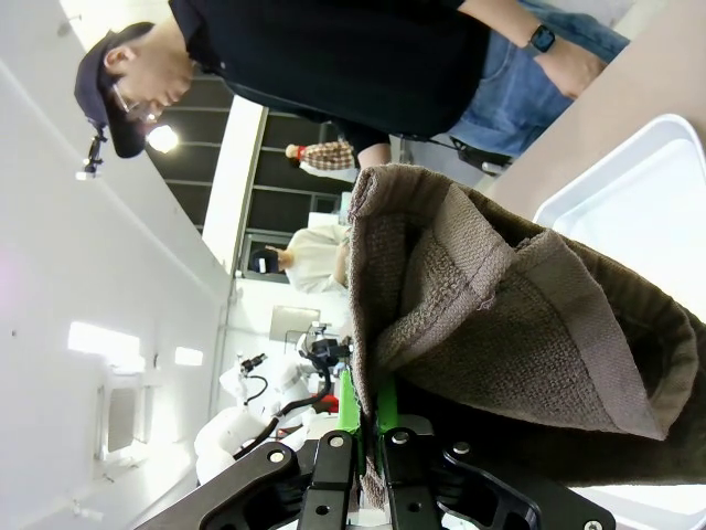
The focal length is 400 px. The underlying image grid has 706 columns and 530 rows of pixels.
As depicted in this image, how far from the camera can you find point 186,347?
12.976ft

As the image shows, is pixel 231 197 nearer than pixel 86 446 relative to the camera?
No

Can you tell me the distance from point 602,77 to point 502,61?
0.218 metres

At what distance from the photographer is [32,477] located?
1.425m

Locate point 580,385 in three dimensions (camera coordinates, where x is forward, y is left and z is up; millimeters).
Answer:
(111, -72, -36)

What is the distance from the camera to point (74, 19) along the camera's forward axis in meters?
1.577

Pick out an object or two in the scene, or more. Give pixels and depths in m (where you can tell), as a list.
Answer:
- person (332, 56): 0.569 m
- brown terry cloth (496, 320)
- tan table (662, 66): 0.274 m
- metal tray (651, 188): 0.308 m
- wristwatch (541, 38): 0.464 m

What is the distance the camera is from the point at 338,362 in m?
1.208

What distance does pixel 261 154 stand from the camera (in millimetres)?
5759

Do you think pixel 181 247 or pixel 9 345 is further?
pixel 181 247

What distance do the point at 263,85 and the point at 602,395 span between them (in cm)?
69.3

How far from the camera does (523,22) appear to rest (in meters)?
0.459

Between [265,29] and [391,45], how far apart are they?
19.4cm

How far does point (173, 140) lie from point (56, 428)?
4.163 m

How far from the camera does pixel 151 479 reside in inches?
114.53

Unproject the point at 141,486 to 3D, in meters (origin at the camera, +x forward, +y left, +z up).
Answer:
(2.707, 1.750, -1.782)

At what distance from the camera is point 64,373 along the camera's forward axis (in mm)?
1881

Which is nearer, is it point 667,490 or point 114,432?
point 667,490
